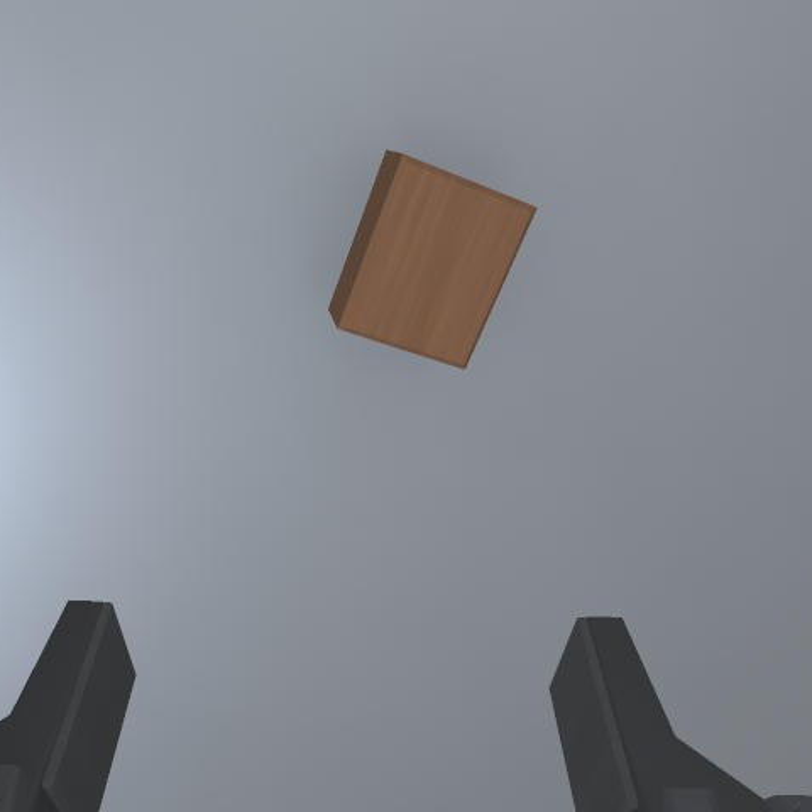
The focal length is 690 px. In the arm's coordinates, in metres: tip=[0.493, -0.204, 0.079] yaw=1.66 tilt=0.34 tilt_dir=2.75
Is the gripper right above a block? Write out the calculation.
Block: at (428, 261)
Spot straight below the gripper: (306, 468)
Offset right in the picture: about 0.023 m
Offset up in the picture: about 0.055 m
Picture right, in the arm's axes = (cos(yaw), sin(yaw)) = (cos(1.66), sin(1.66)) = (-0.089, 0.996)
Picture up, in the arm's axes = (-sin(yaw), cos(yaw)) = (-0.996, -0.089)
Move = offset right * picture right + offset up * picture up = 0.023 * (-0.089, 0.996) + 0.055 * (-0.996, -0.089) = (-0.057, 0.018) m
Goal = tip + move = (0.493, -0.204) + (-0.057, 0.018) = (0.436, -0.186) m
Distance to move = sqrt((-0.057)^2 + 0.018^2) = 0.060 m
Lined up (within 0.02 m)? 0.060 >= 0.02, so no
